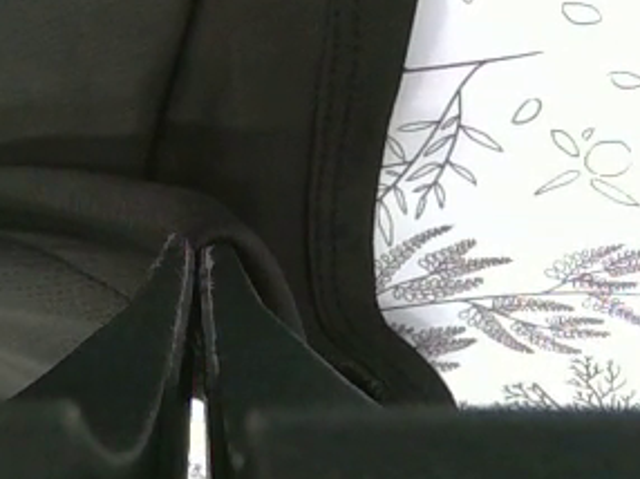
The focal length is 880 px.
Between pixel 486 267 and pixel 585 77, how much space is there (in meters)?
0.045

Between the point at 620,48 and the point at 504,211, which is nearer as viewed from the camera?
the point at 620,48

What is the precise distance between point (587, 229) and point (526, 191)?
1.4 cm

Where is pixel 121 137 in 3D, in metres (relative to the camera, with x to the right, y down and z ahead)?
(-0.041, -0.021, 0.178)

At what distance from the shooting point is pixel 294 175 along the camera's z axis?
17.9 cm

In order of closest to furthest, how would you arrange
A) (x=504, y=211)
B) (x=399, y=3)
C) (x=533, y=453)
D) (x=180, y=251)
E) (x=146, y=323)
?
(x=533, y=453), (x=146, y=323), (x=180, y=251), (x=399, y=3), (x=504, y=211)

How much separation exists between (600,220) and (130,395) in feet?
0.400

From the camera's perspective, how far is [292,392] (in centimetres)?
8.5

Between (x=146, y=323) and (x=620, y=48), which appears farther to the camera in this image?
(x=620, y=48)

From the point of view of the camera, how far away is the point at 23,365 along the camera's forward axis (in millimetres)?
188

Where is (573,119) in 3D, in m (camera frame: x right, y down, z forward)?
(0.047, -0.023, 0.169)

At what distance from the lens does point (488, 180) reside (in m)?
0.178

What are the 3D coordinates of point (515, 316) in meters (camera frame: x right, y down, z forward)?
(0.040, 0.016, 0.193)

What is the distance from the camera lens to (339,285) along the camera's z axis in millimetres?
190

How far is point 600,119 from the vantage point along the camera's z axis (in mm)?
168

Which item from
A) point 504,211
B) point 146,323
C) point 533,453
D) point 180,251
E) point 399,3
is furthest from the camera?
point 504,211

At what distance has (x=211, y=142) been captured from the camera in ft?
0.581

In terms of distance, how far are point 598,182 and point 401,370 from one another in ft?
0.182

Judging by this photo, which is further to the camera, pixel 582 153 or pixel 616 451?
pixel 582 153

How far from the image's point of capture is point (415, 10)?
159 mm

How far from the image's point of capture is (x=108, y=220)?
0.566 ft

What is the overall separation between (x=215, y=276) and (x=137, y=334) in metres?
0.025

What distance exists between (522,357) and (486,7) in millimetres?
78
